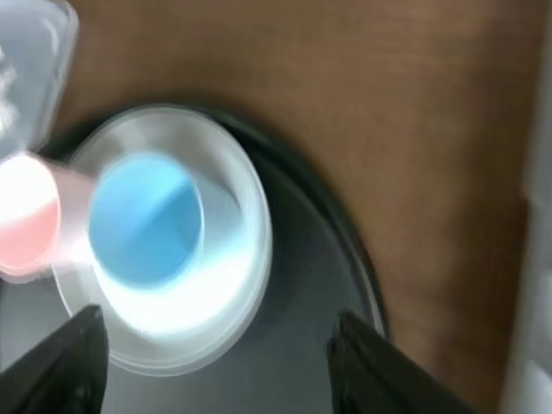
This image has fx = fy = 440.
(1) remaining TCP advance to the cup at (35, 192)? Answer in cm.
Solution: 19.4 cm.
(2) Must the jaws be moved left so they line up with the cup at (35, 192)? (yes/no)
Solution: Yes.
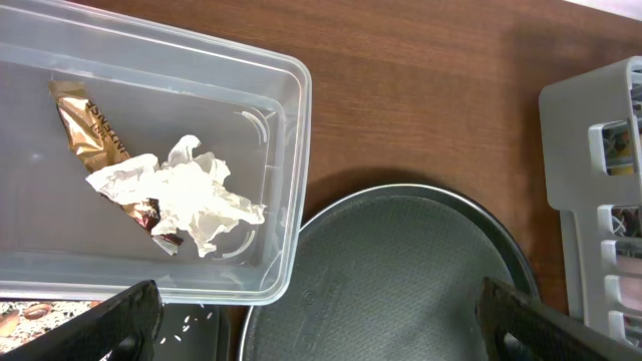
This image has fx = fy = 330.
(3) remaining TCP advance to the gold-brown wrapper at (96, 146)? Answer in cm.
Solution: 19.4 cm.
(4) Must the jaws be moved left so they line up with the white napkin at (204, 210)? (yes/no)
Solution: Yes.
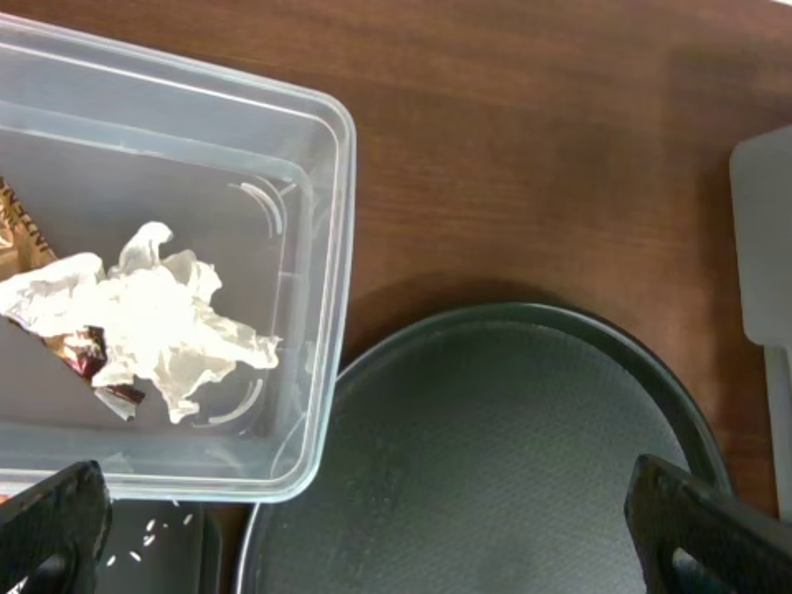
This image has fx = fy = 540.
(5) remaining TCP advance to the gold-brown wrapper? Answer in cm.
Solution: 19.4 cm.
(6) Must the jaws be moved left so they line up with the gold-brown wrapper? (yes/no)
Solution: Yes.
